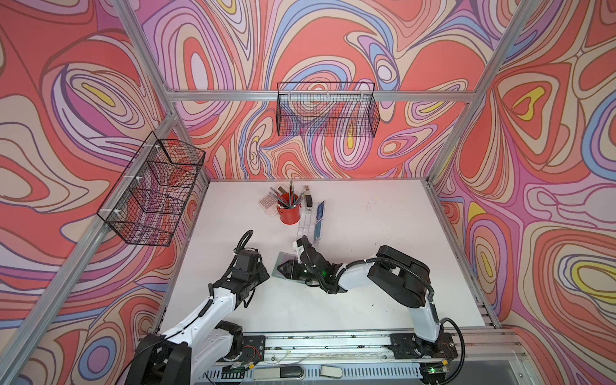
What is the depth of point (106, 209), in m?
0.635
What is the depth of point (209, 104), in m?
0.967
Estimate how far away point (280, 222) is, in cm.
107.3
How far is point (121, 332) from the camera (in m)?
0.694
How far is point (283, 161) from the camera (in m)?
1.194
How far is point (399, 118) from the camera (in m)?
1.041
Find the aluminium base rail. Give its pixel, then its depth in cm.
(383, 357), 73.5 cm
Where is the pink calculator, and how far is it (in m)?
(269, 202), 1.122 m
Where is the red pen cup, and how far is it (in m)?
(288, 208), 1.006 m
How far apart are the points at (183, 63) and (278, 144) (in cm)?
46.9
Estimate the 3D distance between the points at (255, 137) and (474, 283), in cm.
111.4
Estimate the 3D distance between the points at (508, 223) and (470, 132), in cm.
42.0
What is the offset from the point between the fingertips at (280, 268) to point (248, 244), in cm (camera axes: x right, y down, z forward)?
-9.2, -10.9, -11.5
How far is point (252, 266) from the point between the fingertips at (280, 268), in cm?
21.3
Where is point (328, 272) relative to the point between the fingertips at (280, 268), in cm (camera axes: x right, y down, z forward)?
17.1, -2.5, -13.9
